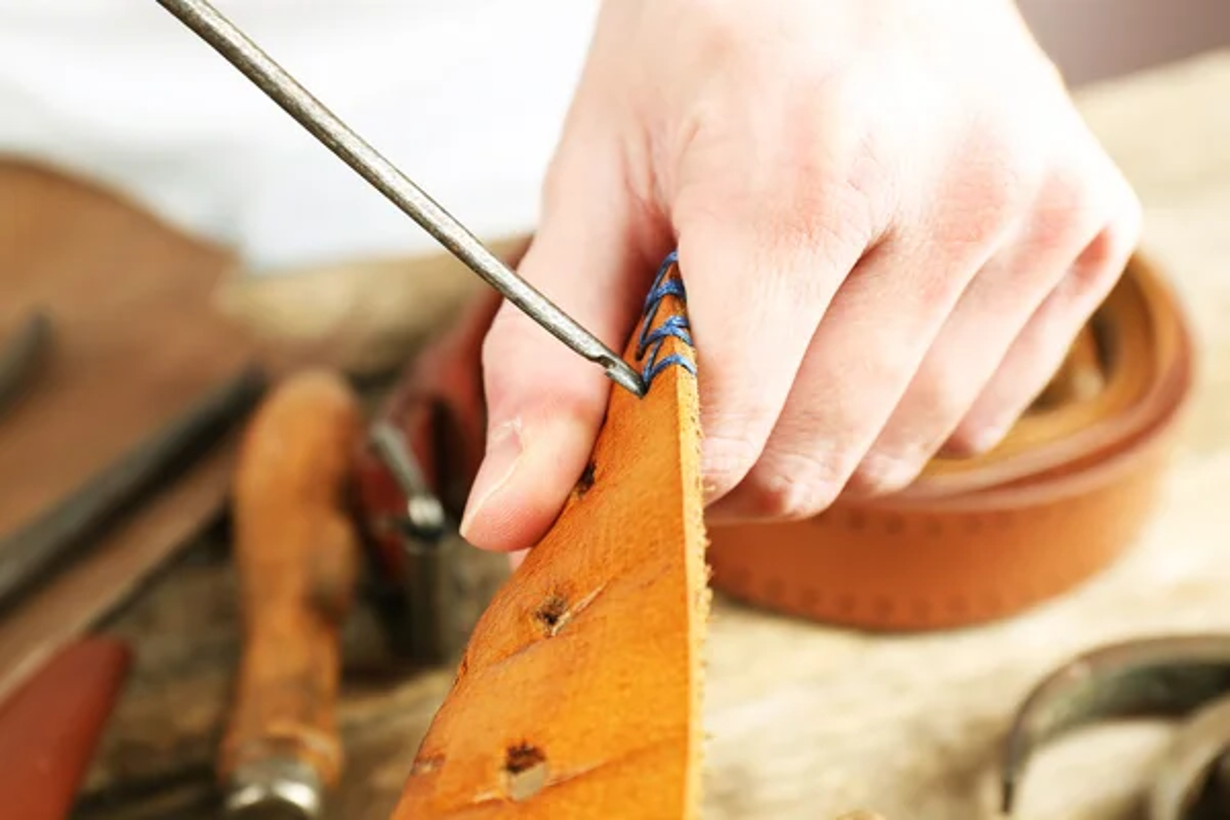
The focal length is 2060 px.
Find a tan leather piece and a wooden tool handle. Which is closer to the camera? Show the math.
Tan leather piece: at (591, 642), depth ≈ 29.8 cm
Wooden tool handle: at (292, 585), depth ≈ 46.3 cm
Depths: 29.8 < 46.3
Closer to the camera: tan leather piece
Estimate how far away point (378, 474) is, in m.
0.473
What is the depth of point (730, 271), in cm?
34.6
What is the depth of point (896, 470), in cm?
40.8
